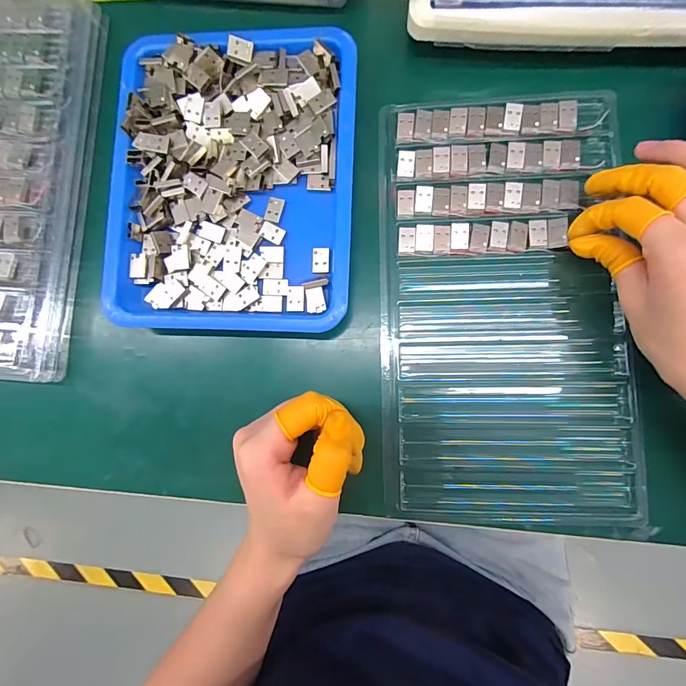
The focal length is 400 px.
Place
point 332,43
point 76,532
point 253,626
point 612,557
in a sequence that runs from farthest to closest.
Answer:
point 76,532, point 612,557, point 332,43, point 253,626

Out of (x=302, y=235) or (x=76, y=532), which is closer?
(x=302, y=235)

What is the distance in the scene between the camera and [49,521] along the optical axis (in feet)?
3.768

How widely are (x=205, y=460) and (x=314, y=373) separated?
10.0 centimetres

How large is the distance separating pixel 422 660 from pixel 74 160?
448mm

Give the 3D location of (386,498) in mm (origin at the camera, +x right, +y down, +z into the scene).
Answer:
(29, 106, 273)

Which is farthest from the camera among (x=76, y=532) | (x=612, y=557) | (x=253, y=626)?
(x=76, y=532)

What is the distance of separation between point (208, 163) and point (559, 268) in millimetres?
256

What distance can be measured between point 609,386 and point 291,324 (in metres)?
0.217

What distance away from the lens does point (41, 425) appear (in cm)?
30.8

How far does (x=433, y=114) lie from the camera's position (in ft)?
0.942

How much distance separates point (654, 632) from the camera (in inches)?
34.23

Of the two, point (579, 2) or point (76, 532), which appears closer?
point (579, 2)

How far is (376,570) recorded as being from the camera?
404mm

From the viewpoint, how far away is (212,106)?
11.48 inches

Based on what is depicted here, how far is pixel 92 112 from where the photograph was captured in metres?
0.317

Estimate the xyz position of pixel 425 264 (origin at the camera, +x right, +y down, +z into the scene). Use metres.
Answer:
(0.058, -0.055, 0.283)

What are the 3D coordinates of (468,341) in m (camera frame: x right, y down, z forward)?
(0.090, -0.001, 0.286)

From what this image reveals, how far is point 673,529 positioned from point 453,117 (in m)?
0.313

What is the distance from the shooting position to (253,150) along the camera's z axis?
0.930 feet

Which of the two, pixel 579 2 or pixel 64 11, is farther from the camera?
pixel 64 11

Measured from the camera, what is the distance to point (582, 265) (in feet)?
0.862

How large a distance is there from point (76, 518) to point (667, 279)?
1495 mm
